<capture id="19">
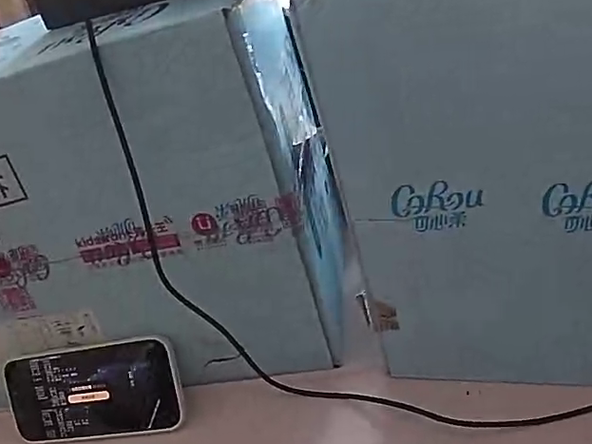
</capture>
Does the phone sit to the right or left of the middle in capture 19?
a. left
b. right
a
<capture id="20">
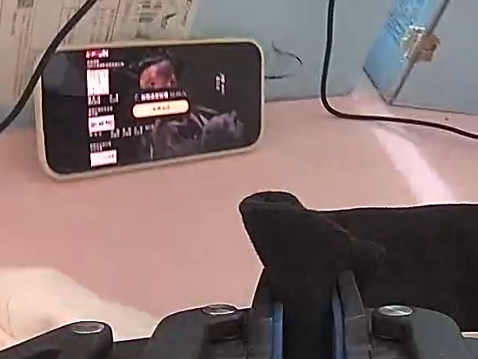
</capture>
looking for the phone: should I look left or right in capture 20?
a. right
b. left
b
